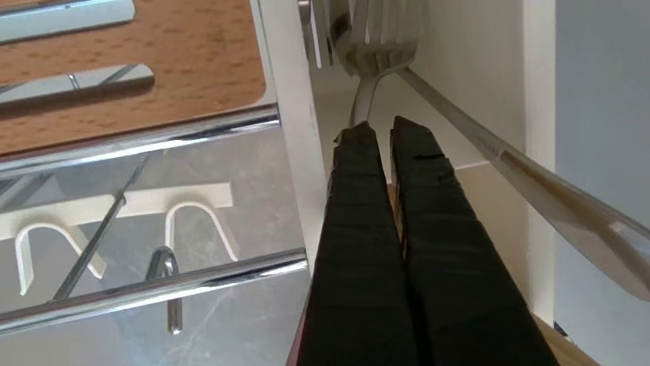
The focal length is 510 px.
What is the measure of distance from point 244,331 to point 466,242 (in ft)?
2.728

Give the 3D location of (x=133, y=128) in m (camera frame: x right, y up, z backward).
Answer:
(-0.054, 0.016, -0.147)

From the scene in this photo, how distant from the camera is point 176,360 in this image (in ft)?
2.859

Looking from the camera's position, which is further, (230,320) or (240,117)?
(230,320)

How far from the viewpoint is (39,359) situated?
0.508 meters

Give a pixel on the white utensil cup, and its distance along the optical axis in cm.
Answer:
(541,32), 13.6 cm

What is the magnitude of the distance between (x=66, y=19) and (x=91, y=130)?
0.030 m

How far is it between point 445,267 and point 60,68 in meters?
0.118

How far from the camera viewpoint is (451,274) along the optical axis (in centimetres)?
8.2

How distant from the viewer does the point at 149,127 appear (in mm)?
148

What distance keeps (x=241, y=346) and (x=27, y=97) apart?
31.27 inches

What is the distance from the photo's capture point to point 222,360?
882mm

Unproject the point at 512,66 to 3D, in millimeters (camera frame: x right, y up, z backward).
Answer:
(54, 34, -143)

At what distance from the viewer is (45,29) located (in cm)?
13.9

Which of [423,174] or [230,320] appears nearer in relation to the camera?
[423,174]

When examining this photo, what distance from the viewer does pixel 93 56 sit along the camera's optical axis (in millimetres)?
140

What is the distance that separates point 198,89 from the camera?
0.145m
